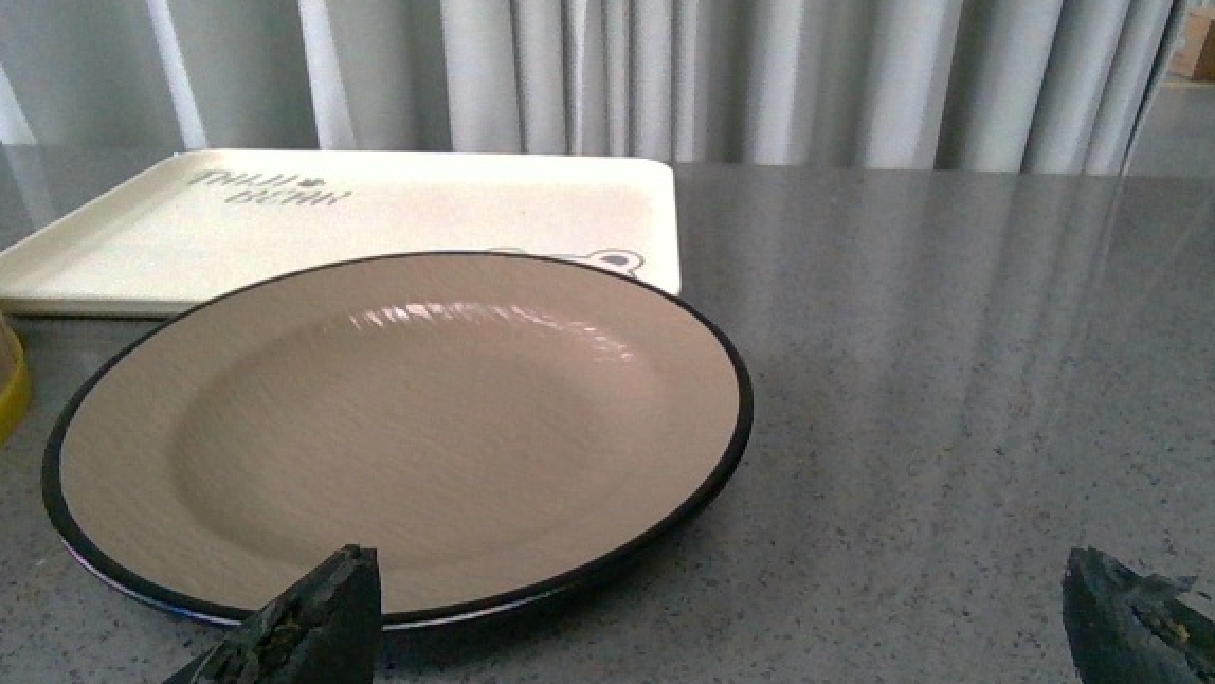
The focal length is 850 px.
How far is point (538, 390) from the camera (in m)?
0.336
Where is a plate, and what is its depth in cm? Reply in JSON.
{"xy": [492, 420], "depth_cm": 32.3}
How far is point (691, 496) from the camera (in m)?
0.240
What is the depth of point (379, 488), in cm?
29.0
